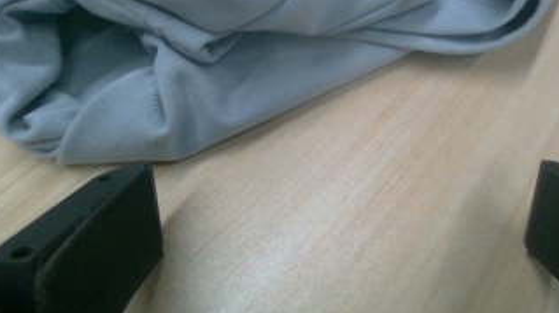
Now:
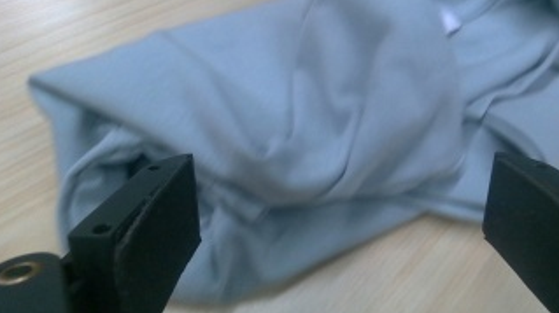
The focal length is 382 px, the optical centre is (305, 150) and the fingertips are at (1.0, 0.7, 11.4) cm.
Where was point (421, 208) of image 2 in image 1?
[400, 49]
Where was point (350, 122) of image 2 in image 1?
out of view
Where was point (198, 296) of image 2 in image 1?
[144, 146]
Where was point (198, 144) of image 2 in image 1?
out of view
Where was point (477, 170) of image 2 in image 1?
[459, 1]
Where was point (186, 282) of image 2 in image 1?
[125, 130]
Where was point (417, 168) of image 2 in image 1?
out of view
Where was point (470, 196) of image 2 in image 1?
[452, 26]
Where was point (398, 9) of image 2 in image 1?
out of view
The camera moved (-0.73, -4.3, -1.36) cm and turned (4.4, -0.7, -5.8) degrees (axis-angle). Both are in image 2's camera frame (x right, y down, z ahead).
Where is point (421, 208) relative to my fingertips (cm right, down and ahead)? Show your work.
In image 1: (400, 49)
Lens distortion: small
With the camera's turn undone = (400, 49) rotated by (-4.4, 0.7, 5.8) degrees = (412, 90)
Disparity in y = 90 - 208 = -118 px
Pixels from centre = 90 - 150 = -60 px
Depth = (focal length · move down - pixels from centre · move ahead) / disparity = (382 · (-4.3) - (-60) · (-1.36)) / (-118) = (-1642.6 - 81.6) / (-118) = -1724.2 / (-118) = 14.6 cm
Right of the camera = (x - centre x) · depth / focal length = (421 - 305) · 14.6 / 382 = 4.4 cm
Down from the camera = (y - centre y) · depth / focal length = (208 - 150) · 14.6 / 382 = 2.2 cm
Offset = (right, down, depth) - fingertips = (4.4, 2.2, 14.6) - (1.0, 0.7, 11.4) = (3.4, 1.5, 3.2) cm
If I closed now, would that point be between the fingertips? no
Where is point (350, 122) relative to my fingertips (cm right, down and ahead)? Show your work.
In image 1: out of view, so can't triangulate
Depth ≈ 10.3 cm
Right of the camera = (x - centre x) · depth / focal length = (350 - 305) · 10.3 / 382 = 1.2 cm
Down from the camera = (y - centre y) · depth / focal length = (122 - 150) · 10.3 / 382 = -0.8 cm
Offset = (right, down, depth) - fingertips = (1.2, -0.8, 10.3) - (1.0, 0.7, 11.4) = (0.2, -1.5, -1.1) cm
If I closed now, would that point be between the fingertips? maybe
